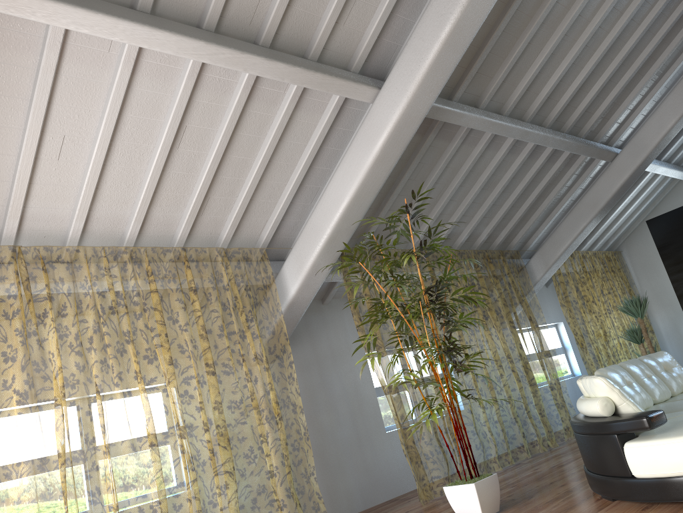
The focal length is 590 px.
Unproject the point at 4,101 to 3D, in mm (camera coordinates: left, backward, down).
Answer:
(1981, -3475, -911)

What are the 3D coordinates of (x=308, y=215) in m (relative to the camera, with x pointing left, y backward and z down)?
(0.32, -5.65, -0.39)

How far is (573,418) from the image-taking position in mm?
4423

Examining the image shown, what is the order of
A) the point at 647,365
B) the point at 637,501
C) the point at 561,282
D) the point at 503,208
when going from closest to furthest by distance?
the point at 637,501 → the point at 647,365 → the point at 503,208 → the point at 561,282

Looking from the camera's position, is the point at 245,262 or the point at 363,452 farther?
the point at 245,262

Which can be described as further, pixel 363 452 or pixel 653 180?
pixel 653 180

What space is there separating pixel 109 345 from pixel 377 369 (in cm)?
529

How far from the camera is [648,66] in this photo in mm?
6955

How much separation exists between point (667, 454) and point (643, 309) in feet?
15.6

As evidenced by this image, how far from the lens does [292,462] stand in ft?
29.4

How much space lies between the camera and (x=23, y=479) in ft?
31.7

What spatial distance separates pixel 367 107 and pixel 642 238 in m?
7.46

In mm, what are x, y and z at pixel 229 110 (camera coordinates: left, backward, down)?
(810, -4290, -1057)

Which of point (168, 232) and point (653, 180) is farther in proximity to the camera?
point (653, 180)

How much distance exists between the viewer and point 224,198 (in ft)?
16.2

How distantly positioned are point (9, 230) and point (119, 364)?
20.3 ft

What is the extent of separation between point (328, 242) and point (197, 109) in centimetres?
159

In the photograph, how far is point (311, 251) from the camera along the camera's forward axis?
519 cm

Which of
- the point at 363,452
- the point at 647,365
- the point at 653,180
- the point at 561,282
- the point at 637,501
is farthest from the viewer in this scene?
the point at 561,282

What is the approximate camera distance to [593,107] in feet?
22.9

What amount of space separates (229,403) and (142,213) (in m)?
6.14

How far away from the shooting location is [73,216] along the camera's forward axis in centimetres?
424

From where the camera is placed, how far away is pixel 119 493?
386 inches
